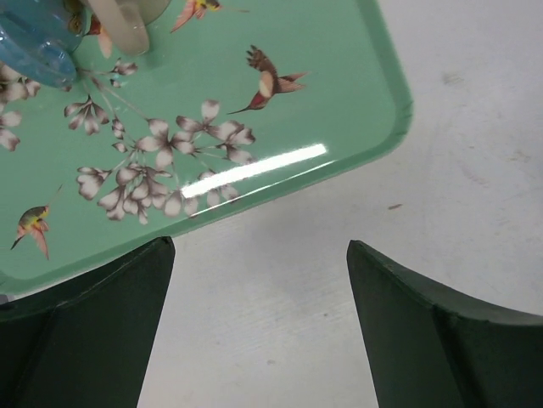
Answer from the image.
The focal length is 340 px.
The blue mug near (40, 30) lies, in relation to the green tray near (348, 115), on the left side of it in the image.
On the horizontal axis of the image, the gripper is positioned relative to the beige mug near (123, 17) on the right.
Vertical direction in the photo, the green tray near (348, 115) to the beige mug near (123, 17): up.
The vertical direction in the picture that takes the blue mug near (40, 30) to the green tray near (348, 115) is down.
